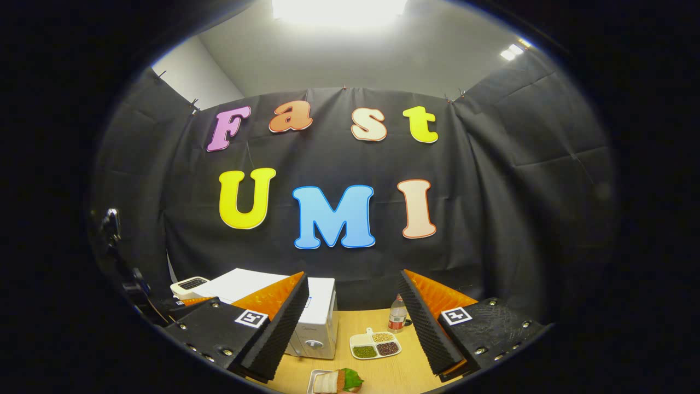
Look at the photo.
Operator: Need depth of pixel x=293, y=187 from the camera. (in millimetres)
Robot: 729 millimeters
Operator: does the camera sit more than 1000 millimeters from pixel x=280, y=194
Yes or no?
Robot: No
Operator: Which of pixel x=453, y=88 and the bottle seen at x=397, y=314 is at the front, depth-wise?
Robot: The bottle seen at x=397, y=314
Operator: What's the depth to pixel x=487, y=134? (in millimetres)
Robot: 630 millimeters
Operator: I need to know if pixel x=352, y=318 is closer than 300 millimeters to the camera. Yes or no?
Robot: No
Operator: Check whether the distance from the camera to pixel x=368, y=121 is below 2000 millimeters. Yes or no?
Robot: Yes
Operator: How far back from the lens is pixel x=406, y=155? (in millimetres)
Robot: 803 millimeters
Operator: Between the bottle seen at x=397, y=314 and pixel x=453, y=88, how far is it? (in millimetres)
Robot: 2743 millimeters
